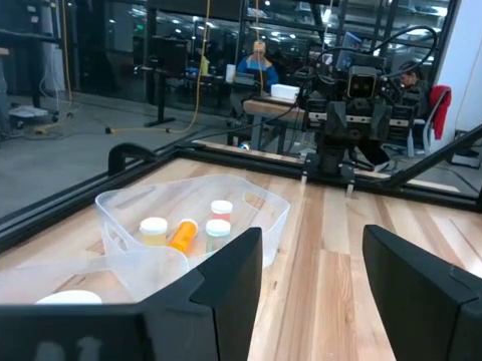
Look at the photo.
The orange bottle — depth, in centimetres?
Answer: 42.1 cm
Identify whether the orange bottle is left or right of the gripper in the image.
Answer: Left
